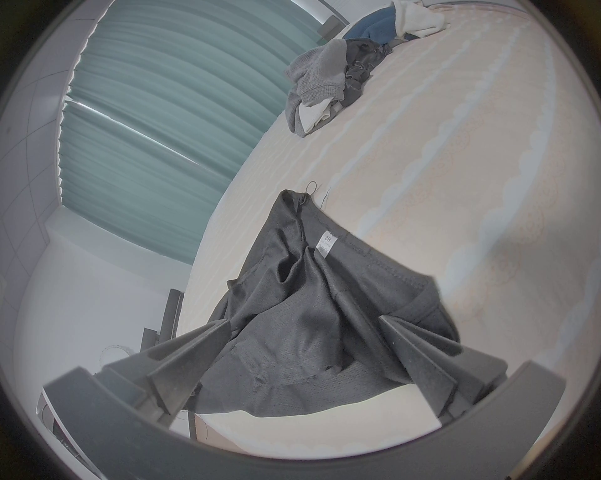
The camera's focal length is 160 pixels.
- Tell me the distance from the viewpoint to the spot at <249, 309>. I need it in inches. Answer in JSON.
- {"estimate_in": 7}
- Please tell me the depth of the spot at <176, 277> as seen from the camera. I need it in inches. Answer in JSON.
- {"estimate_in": 79}
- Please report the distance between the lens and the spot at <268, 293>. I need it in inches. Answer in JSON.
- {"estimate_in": 6}
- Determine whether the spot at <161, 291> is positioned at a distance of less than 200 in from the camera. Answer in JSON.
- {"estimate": true}
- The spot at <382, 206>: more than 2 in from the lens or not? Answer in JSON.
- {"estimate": true}
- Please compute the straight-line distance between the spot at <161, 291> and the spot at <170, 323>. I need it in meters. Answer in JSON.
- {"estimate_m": 0.50}
